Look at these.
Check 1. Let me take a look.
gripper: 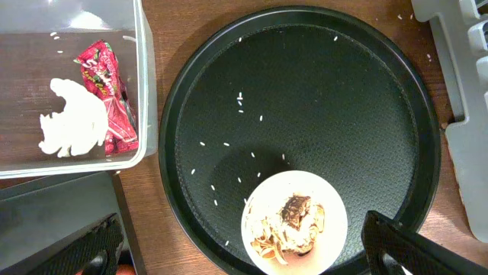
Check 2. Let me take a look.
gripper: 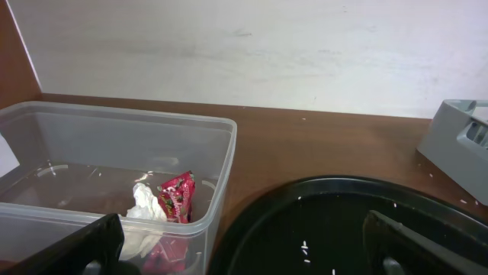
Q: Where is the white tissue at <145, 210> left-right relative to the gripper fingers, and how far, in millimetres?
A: Around 112 millimeters to the left.
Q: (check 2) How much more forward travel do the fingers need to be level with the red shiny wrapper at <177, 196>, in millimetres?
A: Close to 183 millimeters.
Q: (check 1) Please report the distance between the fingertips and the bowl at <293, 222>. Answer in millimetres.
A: My estimate: 214 millimeters.
